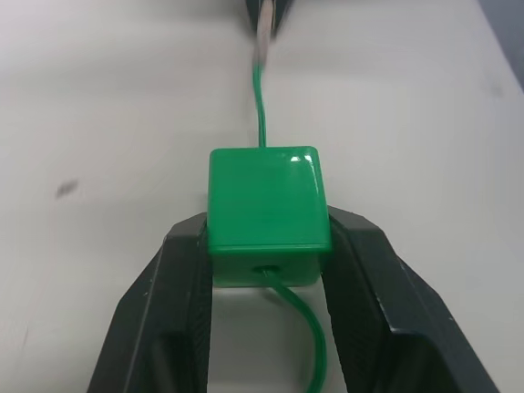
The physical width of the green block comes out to 2.7 cm.
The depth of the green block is 8.3 cm.
